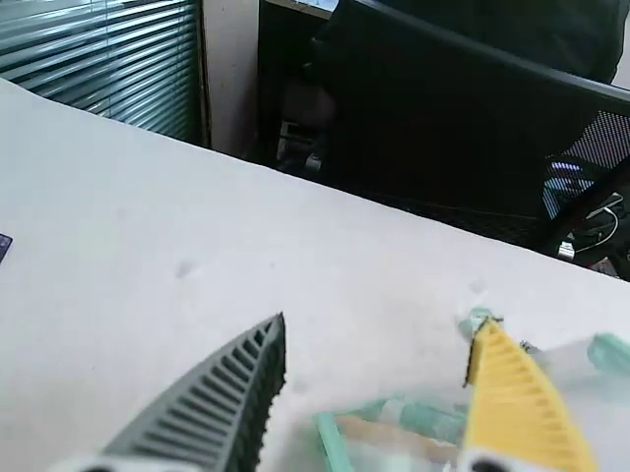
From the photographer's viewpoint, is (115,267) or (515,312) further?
(515,312)

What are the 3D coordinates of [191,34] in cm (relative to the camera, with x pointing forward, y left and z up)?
(103.7, 28.6, 47.0)

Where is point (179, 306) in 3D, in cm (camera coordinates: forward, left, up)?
(34.4, 10.4, -5.4)

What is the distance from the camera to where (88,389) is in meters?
0.278

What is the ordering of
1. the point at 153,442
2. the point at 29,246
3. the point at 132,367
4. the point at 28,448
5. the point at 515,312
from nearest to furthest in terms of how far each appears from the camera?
1. the point at 153,442
2. the point at 28,448
3. the point at 132,367
4. the point at 29,246
5. the point at 515,312

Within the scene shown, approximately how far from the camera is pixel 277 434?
0.928ft

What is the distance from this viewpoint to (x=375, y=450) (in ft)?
0.946

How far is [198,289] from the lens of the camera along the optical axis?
1.187 feet

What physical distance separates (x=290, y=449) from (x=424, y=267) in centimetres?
23.6

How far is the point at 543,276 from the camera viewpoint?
1.579ft

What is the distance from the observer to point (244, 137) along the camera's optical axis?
59.55 inches

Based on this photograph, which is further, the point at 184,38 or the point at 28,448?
the point at 184,38

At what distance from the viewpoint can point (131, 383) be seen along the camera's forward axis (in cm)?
28.7

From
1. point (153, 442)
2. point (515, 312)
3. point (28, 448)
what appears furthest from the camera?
point (515, 312)

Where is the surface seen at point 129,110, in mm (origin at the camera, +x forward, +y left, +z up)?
(910, 377, 258)

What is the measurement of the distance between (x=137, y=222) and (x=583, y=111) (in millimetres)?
603

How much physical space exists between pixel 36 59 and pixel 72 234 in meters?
0.440

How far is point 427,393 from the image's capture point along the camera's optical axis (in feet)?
1.087

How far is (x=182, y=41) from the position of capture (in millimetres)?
1017

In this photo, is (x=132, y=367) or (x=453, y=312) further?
(x=453, y=312)

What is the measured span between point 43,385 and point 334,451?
0.182m

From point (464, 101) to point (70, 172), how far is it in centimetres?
53.9

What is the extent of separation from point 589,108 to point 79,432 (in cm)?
69.3
